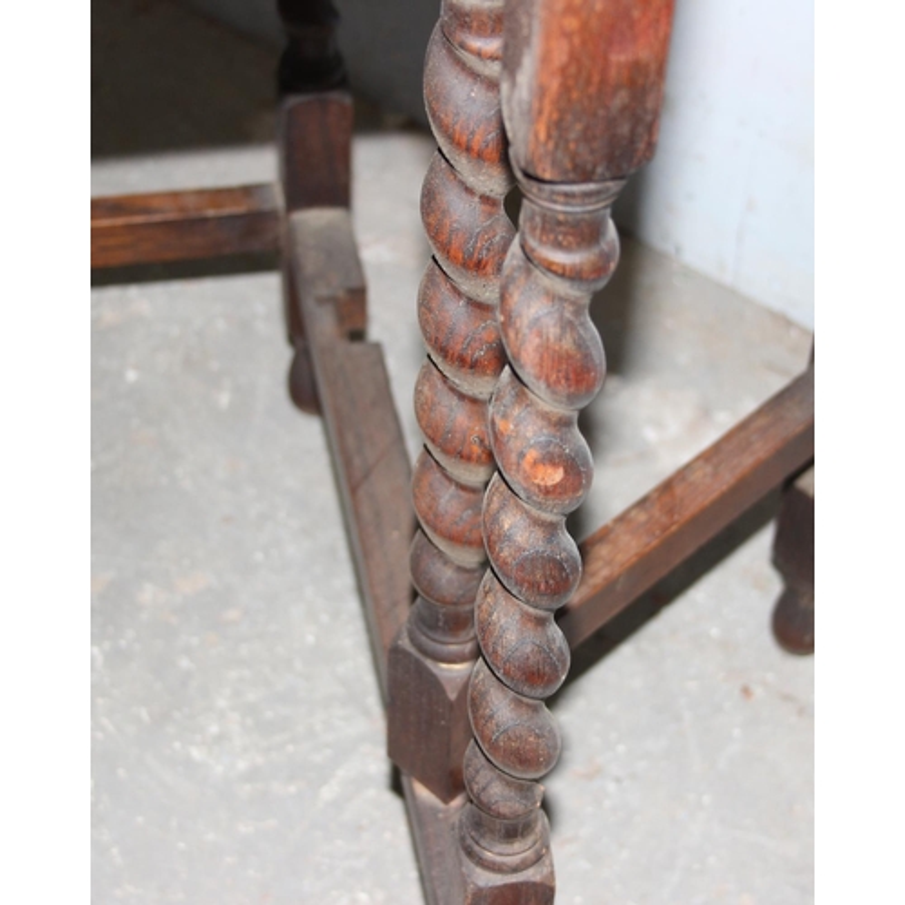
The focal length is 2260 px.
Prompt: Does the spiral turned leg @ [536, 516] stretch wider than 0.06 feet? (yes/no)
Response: yes

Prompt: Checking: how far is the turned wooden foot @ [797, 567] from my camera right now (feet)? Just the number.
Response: 5.1

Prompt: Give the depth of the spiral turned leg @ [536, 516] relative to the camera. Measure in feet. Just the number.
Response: 3.5

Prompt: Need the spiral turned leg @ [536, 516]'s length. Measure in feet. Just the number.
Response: 1.1

